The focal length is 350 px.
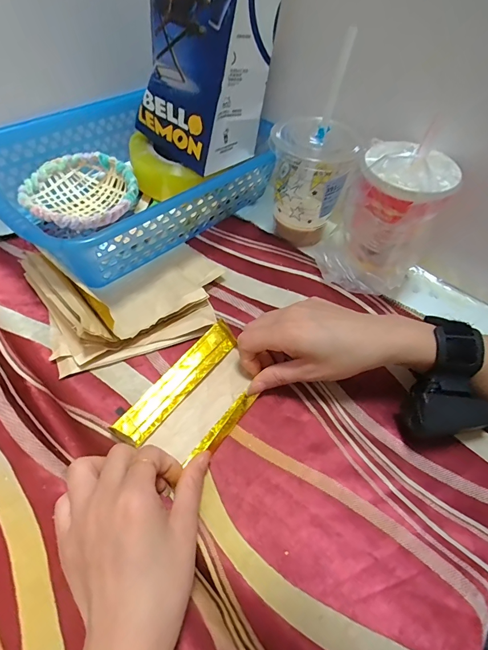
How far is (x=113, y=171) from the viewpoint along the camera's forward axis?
0.448m

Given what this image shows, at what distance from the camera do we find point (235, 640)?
21.9 centimetres

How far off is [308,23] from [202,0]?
10.0 centimetres

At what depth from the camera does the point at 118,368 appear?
1.029 ft

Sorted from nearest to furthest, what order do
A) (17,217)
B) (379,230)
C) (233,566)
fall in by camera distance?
1. (233,566)
2. (17,217)
3. (379,230)

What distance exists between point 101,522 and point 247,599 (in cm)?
10.5

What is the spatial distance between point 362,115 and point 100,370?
34.3 cm

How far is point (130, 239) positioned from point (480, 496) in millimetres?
362

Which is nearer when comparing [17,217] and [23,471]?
[23,471]

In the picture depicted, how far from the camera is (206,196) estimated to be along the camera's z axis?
382 millimetres

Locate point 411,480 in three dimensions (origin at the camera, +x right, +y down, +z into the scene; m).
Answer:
(0.130, 0.120, 0.273)

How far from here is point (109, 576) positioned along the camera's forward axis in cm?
19.4

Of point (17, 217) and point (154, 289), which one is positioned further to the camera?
point (154, 289)

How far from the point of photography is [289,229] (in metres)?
0.421

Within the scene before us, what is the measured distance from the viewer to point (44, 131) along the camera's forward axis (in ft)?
1.377

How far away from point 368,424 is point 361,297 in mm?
144

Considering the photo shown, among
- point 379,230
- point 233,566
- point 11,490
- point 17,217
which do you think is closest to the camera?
point 233,566

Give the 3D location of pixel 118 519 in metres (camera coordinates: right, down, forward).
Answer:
(-0.071, 0.110, 0.200)

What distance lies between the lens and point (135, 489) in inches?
8.31

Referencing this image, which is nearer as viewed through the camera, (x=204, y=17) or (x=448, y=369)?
(x=448, y=369)

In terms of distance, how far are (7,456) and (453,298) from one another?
1.493 feet

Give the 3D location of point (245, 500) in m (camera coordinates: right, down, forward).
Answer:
(0.002, 0.142, 0.287)

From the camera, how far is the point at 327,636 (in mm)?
213
